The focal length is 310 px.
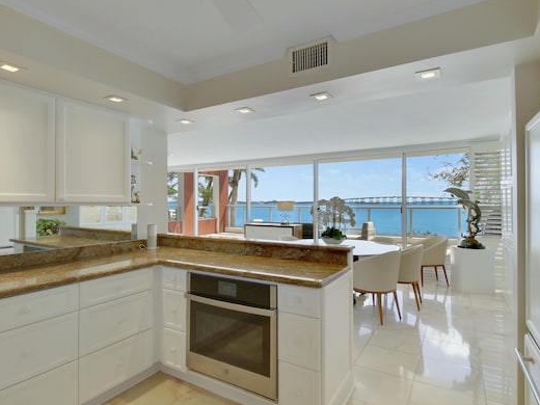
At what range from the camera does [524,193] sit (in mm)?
1846

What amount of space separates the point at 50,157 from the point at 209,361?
5.91 ft

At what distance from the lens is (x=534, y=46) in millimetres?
1668

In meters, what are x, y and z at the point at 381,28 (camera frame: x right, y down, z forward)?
(0.68, -1.06, 1.91)

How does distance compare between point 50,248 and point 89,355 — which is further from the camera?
point 50,248

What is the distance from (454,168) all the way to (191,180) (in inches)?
269

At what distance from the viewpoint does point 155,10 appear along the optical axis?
1822 millimetres

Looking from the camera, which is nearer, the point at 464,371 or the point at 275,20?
the point at 275,20

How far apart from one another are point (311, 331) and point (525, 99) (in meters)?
1.84

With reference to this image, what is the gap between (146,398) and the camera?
6.84 ft

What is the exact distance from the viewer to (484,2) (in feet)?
5.48

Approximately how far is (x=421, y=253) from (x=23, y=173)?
13.1 ft

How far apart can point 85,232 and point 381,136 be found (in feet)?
14.4

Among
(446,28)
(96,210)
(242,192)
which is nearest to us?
(446,28)

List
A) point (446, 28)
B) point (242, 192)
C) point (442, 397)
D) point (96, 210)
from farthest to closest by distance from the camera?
point (242, 192) → point (96, 210) → point (442, 397) → point (446, 28)

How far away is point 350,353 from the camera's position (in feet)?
7.07

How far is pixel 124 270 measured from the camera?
212 centimetres

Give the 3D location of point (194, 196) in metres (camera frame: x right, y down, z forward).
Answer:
(-2.12, -0.16, 8.73)

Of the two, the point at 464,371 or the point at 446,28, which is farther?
the point at 464,371

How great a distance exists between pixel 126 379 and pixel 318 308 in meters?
1.47

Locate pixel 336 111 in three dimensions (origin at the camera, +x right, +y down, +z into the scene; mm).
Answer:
(800, -1091, 3778)

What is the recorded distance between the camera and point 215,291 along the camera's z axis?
2.06 meters

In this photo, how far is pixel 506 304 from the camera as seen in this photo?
409 centimetres
